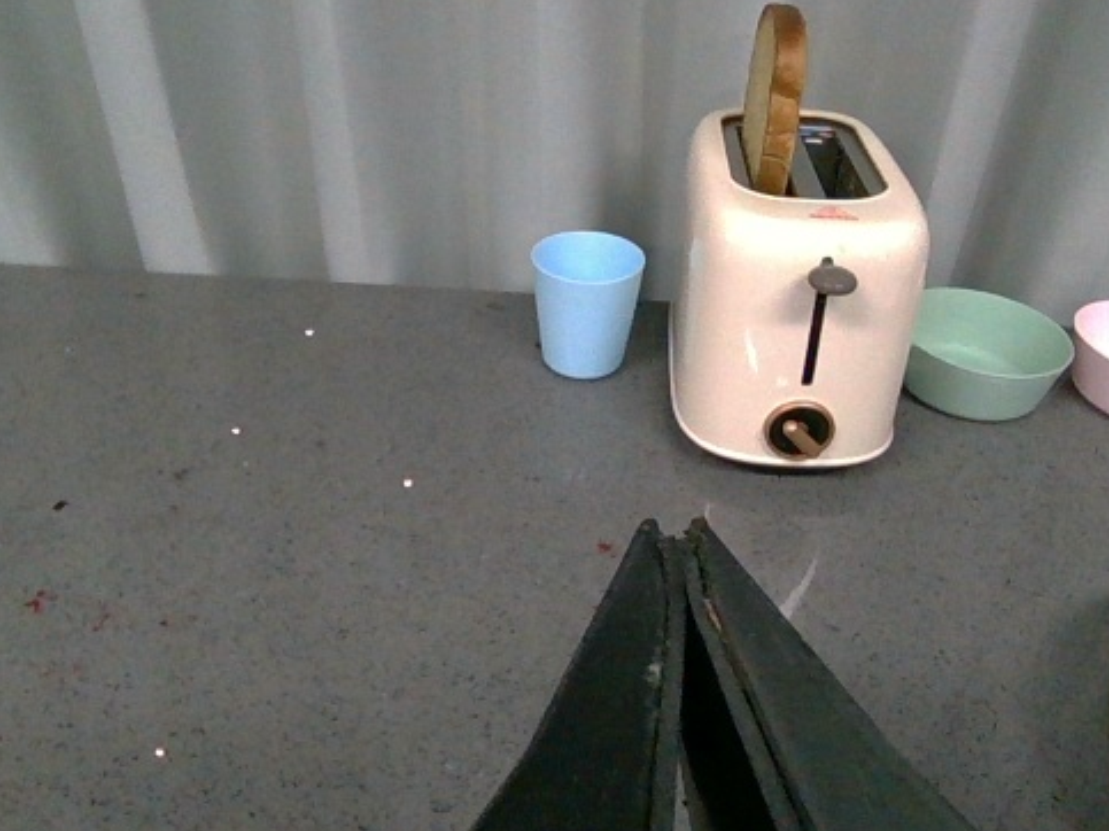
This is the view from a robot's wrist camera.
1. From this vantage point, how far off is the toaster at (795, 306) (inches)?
19.2 inches.
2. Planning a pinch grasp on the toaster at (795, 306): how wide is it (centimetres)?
13.1 centimetres.
